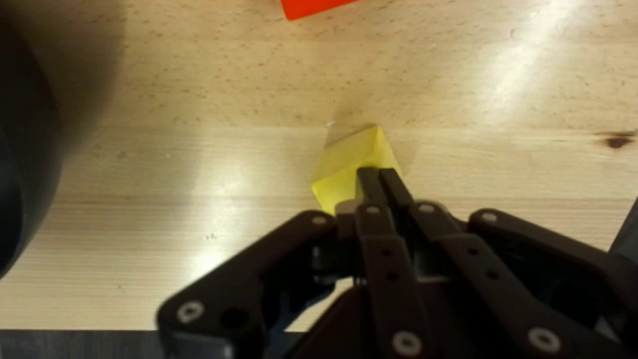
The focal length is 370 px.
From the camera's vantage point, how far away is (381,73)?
179 millimetres

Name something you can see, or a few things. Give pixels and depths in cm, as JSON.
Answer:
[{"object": "yellow block", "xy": [336, 171], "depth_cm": 17.2}]

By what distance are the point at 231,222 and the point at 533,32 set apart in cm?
18.9

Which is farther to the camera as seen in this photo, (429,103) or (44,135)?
(429,103)

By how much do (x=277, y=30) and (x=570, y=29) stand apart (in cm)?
13.5

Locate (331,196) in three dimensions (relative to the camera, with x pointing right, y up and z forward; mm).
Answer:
(5, -7, 176)

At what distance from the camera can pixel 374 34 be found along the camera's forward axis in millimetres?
170

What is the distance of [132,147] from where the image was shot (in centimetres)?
19.9

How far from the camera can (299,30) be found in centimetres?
16.9

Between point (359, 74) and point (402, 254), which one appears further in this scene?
point (359, 74)

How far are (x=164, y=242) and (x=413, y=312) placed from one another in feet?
0.66

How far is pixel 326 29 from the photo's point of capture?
16.8 centimetres

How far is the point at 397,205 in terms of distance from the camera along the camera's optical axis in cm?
14.0

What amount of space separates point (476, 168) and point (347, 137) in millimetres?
76

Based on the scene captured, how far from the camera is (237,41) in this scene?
0.561 ft

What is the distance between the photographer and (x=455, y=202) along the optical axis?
0.719ft

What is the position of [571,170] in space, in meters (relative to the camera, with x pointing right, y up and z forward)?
(0.143, 0.006, 0.208)

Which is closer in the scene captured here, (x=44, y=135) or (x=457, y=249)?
(x=457, y=249)
